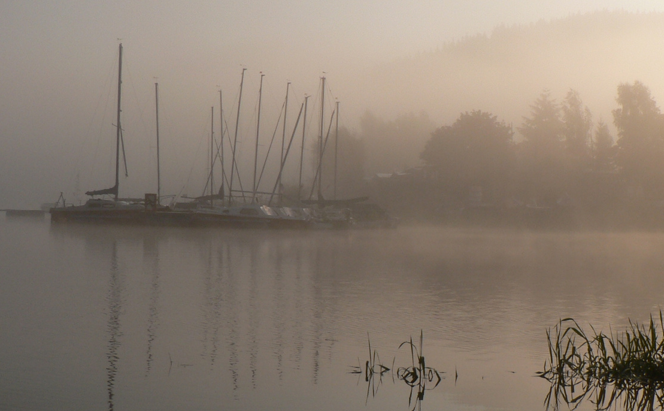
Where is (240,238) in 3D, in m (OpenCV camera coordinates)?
(-5.92, 2.19, 53.71)

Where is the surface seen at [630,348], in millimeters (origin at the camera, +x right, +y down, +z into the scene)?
(4013, 1918, 10779)

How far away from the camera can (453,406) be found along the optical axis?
9.35 metres

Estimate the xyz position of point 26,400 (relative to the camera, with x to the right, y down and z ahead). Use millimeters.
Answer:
(-3429, 2191, 9278)

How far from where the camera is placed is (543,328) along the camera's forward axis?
52.1 feet

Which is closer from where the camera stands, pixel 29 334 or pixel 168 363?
pixel 168 363

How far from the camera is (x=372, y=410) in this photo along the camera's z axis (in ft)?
29.8

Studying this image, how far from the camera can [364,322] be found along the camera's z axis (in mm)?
16422

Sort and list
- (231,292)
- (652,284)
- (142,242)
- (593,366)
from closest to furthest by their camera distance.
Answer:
(593,366) → (231,292) → (652,284) → (142,242)

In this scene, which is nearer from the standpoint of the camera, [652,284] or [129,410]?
[129,410]

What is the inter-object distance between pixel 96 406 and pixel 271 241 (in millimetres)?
43736

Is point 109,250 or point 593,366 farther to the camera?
point 109,250

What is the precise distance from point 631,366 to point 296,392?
434 cm

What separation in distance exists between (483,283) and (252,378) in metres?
16.2

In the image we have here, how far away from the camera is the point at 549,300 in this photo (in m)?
21.2

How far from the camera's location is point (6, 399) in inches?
367

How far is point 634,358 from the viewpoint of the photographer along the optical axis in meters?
10.4

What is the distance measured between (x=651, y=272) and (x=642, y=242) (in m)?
30.2

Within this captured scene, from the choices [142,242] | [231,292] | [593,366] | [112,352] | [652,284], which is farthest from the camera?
[142,242]

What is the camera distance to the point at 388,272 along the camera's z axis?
97.5 feet

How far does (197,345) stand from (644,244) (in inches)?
1926

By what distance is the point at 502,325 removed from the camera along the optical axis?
16419 millimetres

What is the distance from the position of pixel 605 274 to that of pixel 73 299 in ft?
63.7
